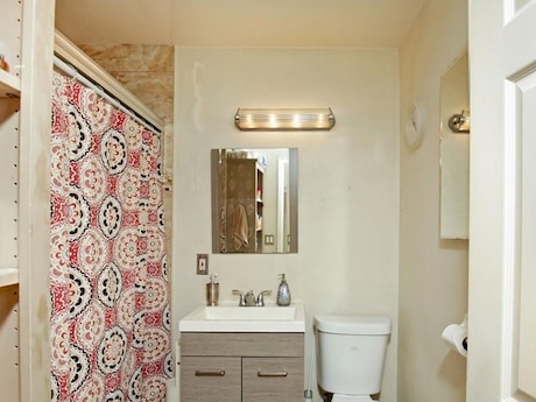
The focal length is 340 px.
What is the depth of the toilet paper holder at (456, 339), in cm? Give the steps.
Edges: (465, 316), (465, 356)
Real size ≈ 12.9 cm
Apparent size = 356 - 316 = 40 px
Depth = focal length · real size / apparent size = 340 · 12.9 / 40 = 109.7 cm
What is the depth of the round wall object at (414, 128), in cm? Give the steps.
Edges: (417, 101), (412, 150)
Real size ≈ 25.2 cm
Apparent size = √((417 - 412)² + (150 - 101)²) = 49 px
Depth = focal length · real size / apparent size = 340 · 25.2 / 49 = 174.9 cm
